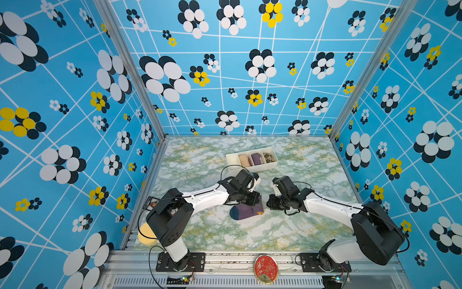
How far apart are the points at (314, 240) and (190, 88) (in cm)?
99.6
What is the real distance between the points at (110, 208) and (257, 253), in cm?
67.1
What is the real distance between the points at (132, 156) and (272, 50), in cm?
87.8
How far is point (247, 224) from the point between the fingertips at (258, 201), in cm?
12.3
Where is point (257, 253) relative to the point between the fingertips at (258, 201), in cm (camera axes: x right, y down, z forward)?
-1.5, 21.5, -6.3
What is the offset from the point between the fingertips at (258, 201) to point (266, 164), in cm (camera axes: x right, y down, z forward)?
6.3, -16.9, 14.6
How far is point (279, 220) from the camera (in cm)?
86.7
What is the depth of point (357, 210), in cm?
47.6
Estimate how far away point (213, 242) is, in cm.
80.8
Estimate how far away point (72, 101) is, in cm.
59.6
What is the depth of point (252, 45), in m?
0.83
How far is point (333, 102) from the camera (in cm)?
106.0
